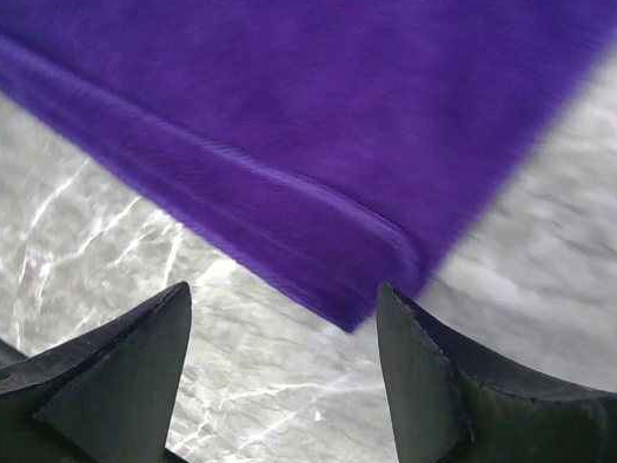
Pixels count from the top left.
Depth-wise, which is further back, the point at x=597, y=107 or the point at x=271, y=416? the point at x=271, y=416
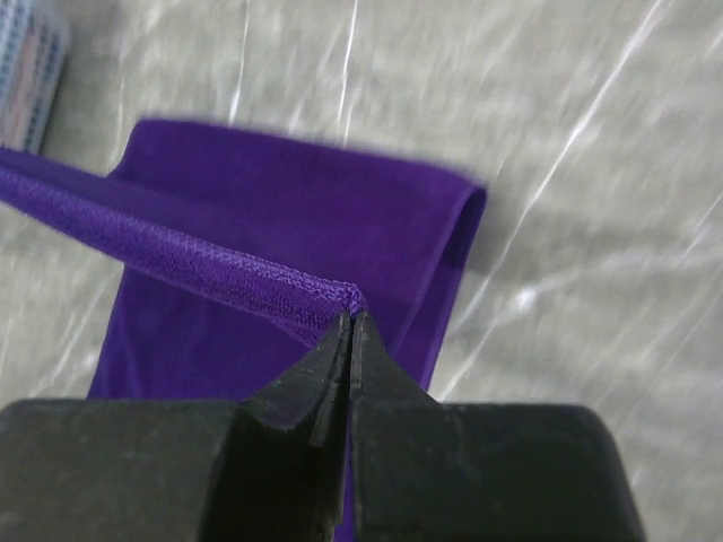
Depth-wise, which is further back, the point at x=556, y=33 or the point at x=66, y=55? the point at x=66, y=55
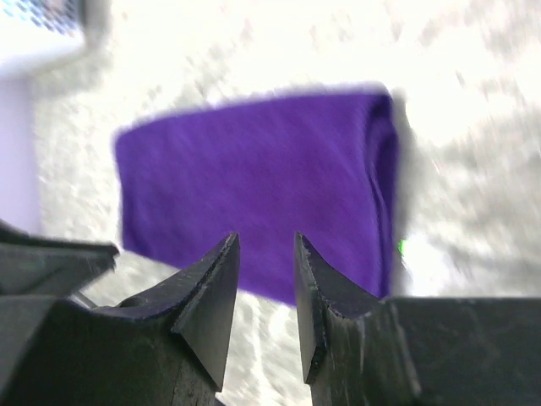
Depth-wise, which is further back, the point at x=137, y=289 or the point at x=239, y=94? the point at x=137, y=289
